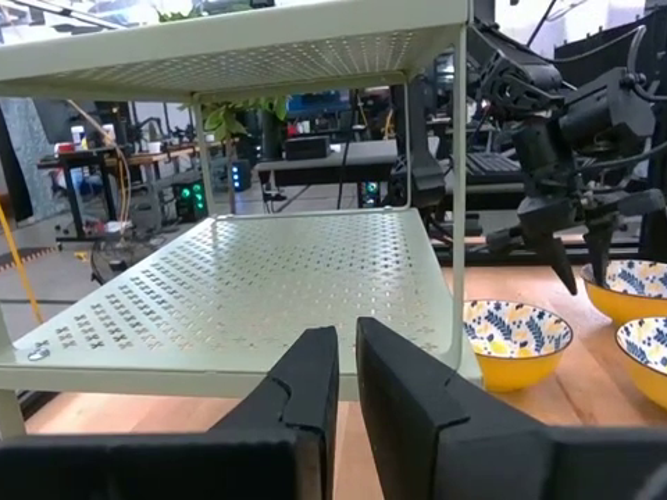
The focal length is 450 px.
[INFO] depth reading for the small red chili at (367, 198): no small red chili in view
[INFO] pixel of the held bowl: no held bowl in this image
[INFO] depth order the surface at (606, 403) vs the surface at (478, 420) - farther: the surface at (606, 403)
